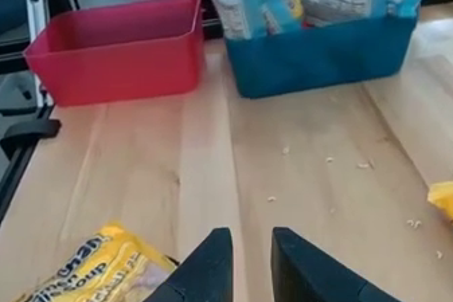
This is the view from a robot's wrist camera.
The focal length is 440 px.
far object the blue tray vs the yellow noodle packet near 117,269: the blue tray
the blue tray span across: 2.3in
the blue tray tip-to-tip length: 6.9in
